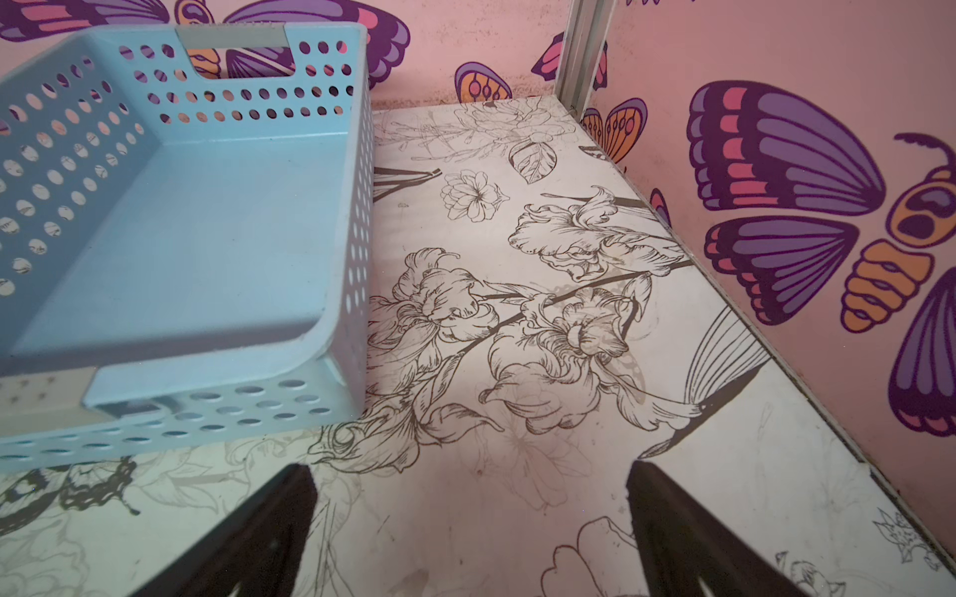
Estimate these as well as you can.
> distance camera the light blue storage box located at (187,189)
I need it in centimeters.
27.7 centimeters
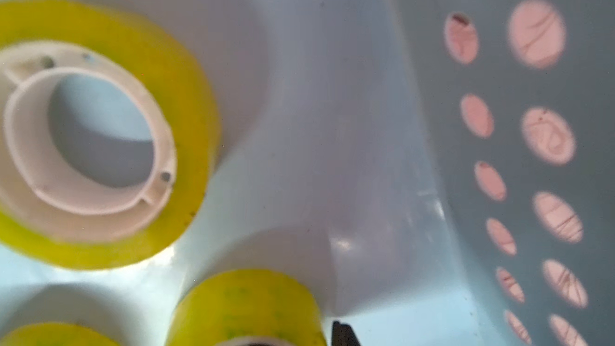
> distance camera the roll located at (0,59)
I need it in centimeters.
5.4 centimeters
